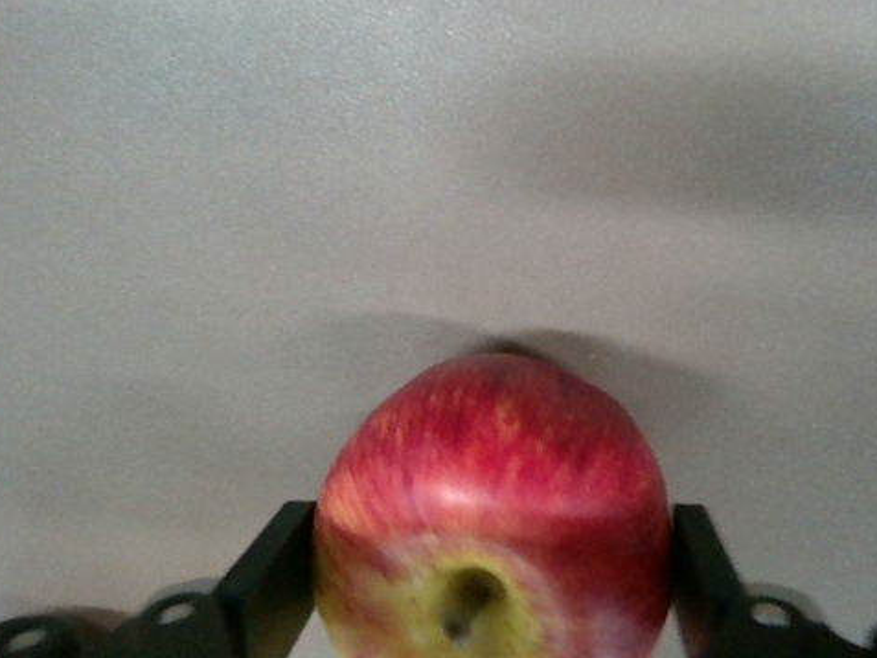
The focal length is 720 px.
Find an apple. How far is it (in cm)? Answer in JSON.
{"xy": [493, 528], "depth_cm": 12.2}
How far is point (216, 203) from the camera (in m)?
0.177
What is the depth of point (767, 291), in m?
0.170
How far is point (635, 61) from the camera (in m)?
0.158
